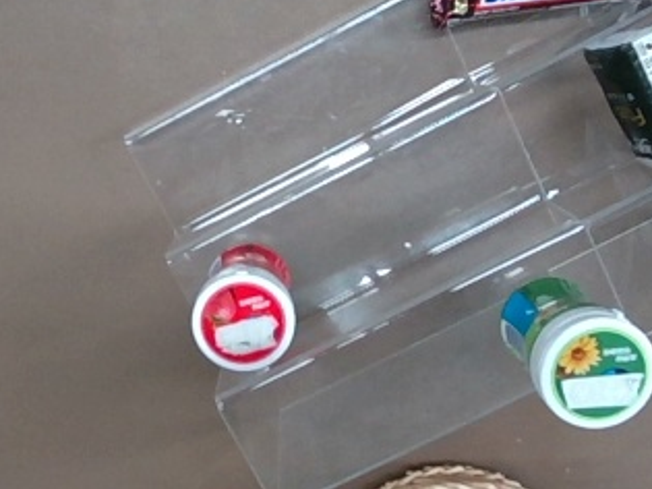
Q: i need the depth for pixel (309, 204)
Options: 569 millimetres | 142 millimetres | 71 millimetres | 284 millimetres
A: 569 millimetres
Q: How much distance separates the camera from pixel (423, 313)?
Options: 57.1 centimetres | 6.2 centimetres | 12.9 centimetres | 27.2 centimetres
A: 57.1 centimetres
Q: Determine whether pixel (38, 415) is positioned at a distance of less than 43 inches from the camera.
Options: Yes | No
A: Yes
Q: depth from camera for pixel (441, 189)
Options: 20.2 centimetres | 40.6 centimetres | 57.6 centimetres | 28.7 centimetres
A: 57.6 centimetres
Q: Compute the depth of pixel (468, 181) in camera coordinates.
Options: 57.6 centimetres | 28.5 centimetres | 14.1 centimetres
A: 57.6 centimetres
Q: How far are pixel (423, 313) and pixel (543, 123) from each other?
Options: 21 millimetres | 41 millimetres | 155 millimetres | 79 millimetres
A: 155 millimetres
